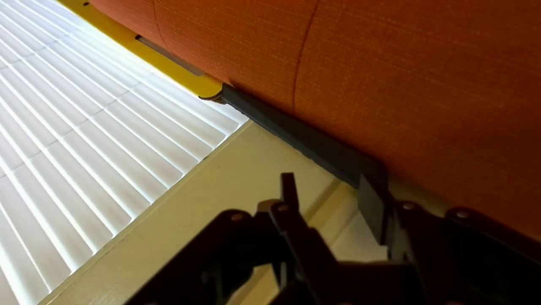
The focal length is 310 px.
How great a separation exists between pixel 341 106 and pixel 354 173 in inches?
2.00

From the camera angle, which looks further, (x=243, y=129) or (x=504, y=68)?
(x=243, y=129)

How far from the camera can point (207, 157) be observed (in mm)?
319

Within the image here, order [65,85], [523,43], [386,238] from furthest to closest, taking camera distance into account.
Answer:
[65,85], [523,43], [386,238]

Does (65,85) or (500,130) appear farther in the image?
(65,85)

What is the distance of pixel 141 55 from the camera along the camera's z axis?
416 mm

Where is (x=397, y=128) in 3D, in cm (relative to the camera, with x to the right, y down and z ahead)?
(8.3, -1.8, 20.5)

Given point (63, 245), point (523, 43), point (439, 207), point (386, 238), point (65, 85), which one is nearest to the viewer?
point (386, 238)

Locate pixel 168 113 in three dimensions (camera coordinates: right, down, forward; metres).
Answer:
(-0.131, -0.053, 0.391)

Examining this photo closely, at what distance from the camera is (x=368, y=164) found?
23.0 cm

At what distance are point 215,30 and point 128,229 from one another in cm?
19.3

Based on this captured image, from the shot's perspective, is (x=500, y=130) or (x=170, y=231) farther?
(x=170, y=231)

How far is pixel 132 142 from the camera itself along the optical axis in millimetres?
366

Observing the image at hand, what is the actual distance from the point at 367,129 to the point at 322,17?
0.275ft

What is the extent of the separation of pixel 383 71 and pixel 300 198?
124 millimetres

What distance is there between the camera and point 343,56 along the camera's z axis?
21.1 cm

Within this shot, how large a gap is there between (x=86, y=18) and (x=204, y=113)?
0.942 feet

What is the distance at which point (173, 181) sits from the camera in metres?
0.319

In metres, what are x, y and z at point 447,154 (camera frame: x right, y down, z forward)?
(0.108, 0.000, 0.192)

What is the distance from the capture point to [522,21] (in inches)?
6.28

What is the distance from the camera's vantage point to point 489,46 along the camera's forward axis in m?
0.167

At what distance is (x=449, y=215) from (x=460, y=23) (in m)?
0.116

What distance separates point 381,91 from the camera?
0.202m
